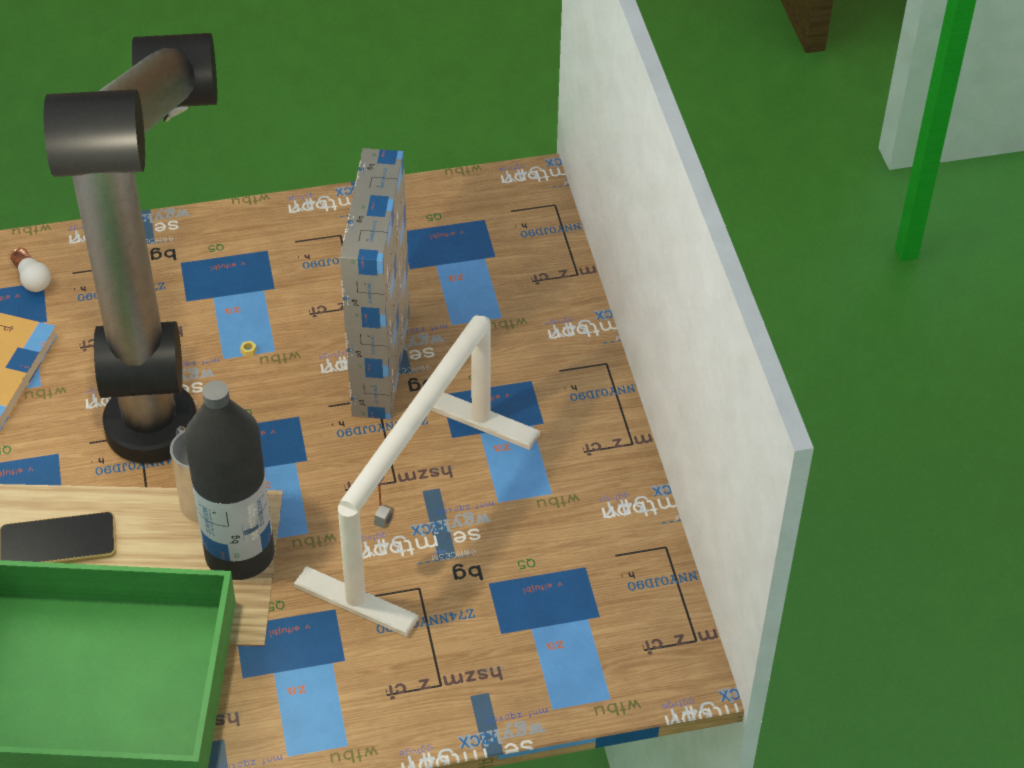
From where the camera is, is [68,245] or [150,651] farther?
[68,245]

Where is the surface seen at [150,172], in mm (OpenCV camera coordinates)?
(-778, -455, 4426)

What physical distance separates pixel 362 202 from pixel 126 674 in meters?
0.65

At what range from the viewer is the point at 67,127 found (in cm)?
227.8

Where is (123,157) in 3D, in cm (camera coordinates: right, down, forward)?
(-43.4, -25.3, 229.7)

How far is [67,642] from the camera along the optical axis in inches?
98.28

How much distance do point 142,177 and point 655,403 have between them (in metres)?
2.05

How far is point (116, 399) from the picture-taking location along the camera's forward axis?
8.901ft

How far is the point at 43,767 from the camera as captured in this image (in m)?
2.35

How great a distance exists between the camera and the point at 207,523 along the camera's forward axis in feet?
8.17

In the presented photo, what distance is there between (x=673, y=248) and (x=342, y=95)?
227.3 centimetres

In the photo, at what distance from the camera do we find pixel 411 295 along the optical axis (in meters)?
2.89

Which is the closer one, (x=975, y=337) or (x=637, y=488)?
(x=637, y=488)

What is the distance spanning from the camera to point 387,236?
2.54 meters

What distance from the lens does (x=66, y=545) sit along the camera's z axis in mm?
2586

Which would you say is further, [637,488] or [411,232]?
[411,232]

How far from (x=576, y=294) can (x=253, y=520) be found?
0.64 meters
